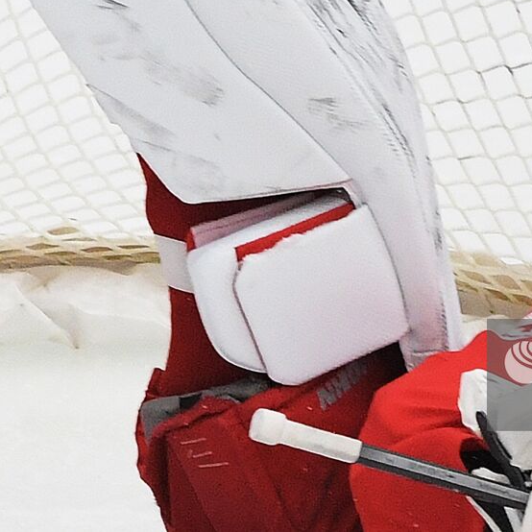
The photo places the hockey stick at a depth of 2.0 m.
